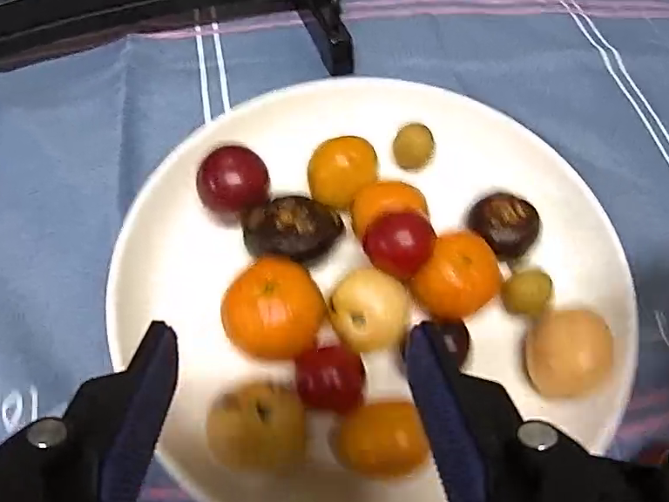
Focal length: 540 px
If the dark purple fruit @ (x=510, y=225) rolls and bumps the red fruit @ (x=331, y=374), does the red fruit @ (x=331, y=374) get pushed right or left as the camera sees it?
left
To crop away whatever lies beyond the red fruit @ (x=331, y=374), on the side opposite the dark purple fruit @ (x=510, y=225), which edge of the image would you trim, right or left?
left
